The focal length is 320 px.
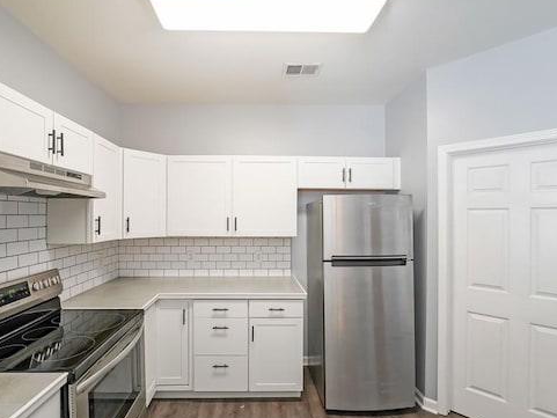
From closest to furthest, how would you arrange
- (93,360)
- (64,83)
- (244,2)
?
(93,360), (244,2), (64,83)

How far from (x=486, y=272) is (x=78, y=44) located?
3343 mm

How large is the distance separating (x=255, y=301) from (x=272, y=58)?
1.91 metres

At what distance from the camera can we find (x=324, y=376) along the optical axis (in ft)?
8.30

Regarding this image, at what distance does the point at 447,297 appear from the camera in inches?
102

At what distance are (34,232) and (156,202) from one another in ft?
3.39

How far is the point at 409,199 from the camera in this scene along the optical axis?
2.65 m

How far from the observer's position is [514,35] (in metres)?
2.29

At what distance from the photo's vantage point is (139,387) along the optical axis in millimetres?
1991

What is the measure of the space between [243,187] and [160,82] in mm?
1165

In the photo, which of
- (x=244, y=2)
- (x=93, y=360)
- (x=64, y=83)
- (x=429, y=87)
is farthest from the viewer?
(x=429, y=87)

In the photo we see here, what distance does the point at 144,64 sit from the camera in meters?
2.40

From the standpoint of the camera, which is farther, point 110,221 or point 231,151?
point 231,151

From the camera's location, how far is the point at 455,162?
8.61 feet

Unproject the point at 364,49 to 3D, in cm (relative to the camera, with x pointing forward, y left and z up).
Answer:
(235, -59, 113)

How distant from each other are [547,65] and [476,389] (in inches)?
91.7

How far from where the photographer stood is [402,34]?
7.14 ft

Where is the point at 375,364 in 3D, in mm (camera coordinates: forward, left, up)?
(2556, -756, -1229)

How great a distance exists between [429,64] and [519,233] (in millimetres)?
1421

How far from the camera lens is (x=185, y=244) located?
3.22 m

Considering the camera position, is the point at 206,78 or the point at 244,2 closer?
the point at 244,2

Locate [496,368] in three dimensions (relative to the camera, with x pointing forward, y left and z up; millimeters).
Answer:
(2433, -1574, -1171)
